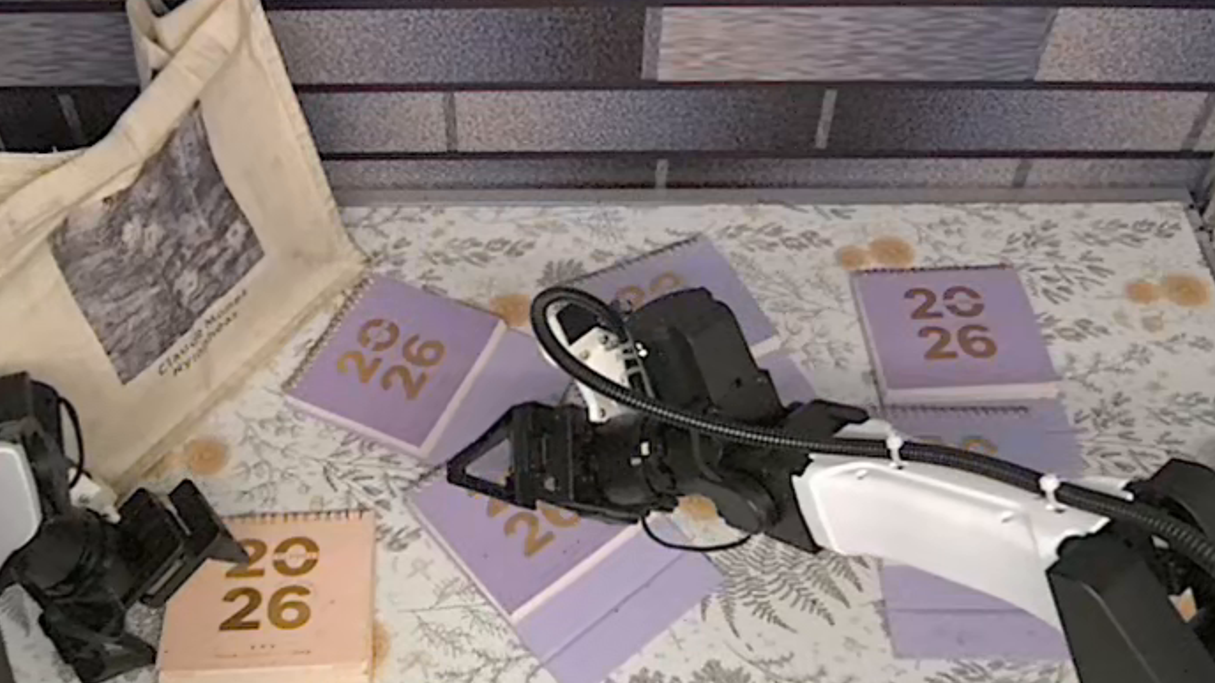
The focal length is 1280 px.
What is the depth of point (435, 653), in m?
0.947
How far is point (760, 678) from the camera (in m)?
0.933
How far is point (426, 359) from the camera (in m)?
1.098
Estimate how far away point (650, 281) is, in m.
1.156
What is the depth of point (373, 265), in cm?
118.9
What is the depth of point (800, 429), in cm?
72.6
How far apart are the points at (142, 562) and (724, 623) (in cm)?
42.2
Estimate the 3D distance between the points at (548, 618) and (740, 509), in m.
0.281
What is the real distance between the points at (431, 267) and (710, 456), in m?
0.500
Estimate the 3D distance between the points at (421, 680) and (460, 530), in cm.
12.0
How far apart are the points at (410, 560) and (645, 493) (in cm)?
26.1
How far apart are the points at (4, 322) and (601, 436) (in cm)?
42.0
